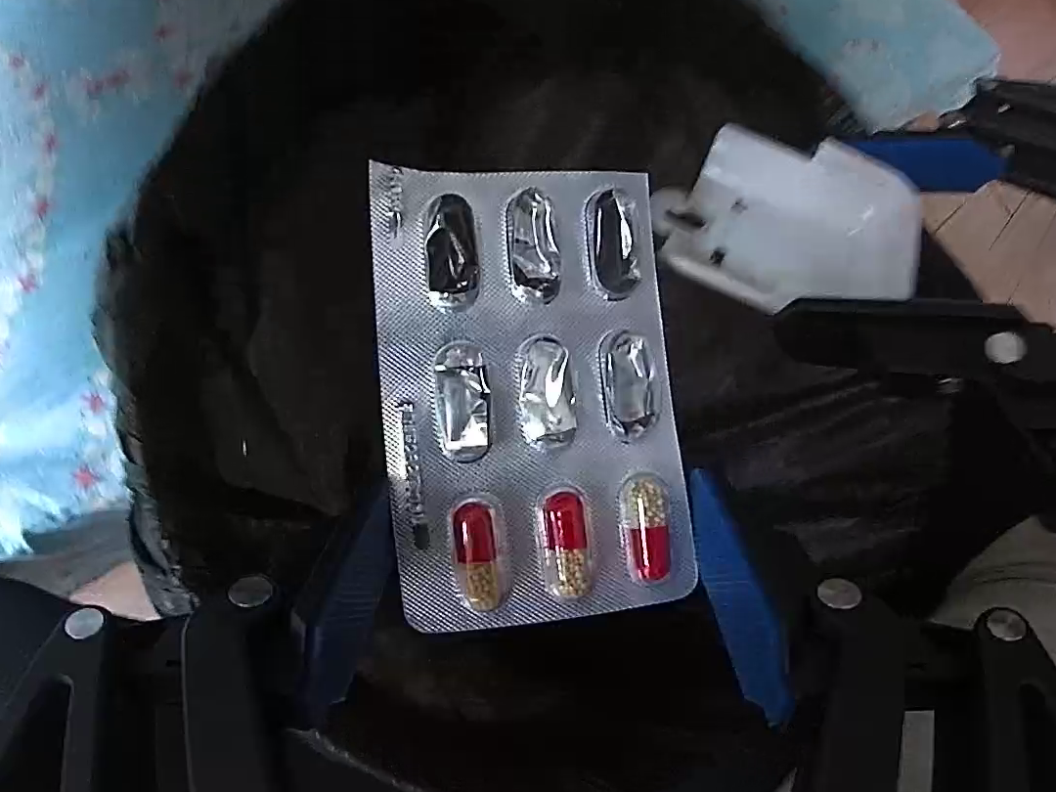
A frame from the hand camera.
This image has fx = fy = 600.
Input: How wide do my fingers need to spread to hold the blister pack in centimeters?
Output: Close to 5.6 cm.
